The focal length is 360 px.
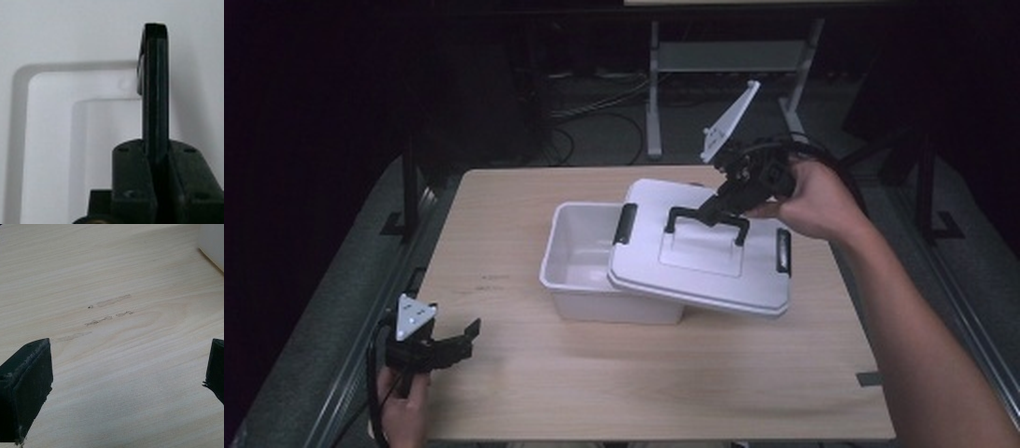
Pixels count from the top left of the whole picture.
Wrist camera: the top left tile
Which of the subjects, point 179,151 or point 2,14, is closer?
point 179,151

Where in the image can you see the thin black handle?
(152, 92)

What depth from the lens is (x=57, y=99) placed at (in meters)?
0.148

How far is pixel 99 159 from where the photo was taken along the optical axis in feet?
0.445

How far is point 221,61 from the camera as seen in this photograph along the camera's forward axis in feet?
0.441

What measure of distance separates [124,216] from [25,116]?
8.6cm

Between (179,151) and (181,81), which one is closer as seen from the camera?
(179,151)

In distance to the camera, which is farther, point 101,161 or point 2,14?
point 2,14

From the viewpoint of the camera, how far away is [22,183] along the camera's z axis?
0.141m

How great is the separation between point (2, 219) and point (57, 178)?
0.083 feet

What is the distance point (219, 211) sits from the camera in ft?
0.236

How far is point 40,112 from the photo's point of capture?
14.8cm

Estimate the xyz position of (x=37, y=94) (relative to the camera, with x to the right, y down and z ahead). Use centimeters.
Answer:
(-3.1, -0.7, 15.1)

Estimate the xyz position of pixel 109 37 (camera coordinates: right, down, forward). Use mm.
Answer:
(-1, -29, 145)

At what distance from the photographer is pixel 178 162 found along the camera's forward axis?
8.9 cm

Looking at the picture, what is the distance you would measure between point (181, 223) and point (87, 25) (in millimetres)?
97

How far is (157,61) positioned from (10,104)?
2.84 inches

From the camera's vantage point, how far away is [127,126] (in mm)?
135
